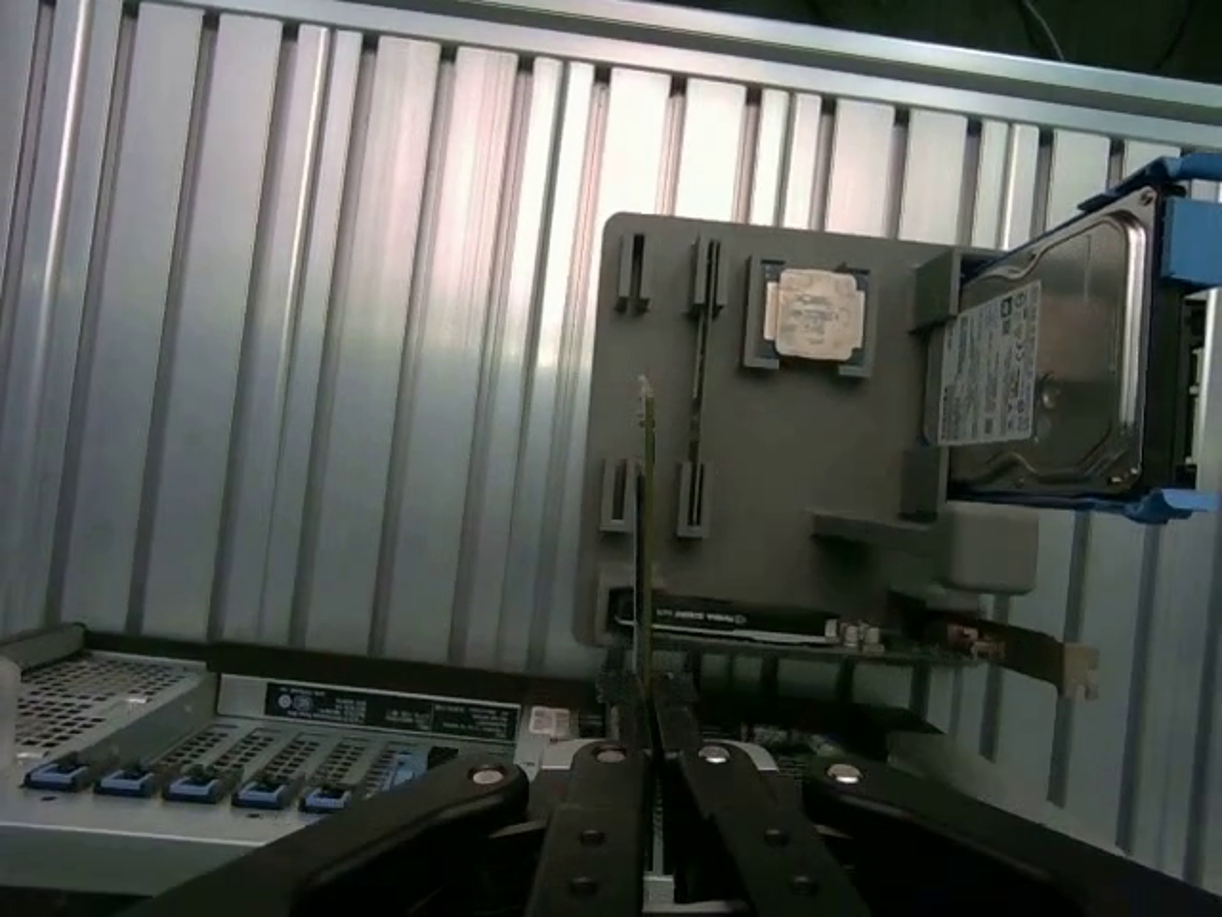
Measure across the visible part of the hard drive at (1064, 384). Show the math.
Real span ~ 10.2 cm
Opposite edges: (1064, 224), (1064, 497)
Span in the image = 497 - 224 = 273 px
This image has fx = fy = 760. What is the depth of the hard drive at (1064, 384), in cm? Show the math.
Depth = focal length * real span / span in the image = 760 * 10.2 / 273 = 28.4 cm
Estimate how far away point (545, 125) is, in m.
0.39
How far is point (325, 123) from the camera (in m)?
0.38
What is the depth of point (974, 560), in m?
0.24
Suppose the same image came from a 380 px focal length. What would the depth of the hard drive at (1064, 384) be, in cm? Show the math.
Depth = focal length * real span / span in the image = 380 * 10.2 / 273 = 14.2 cm
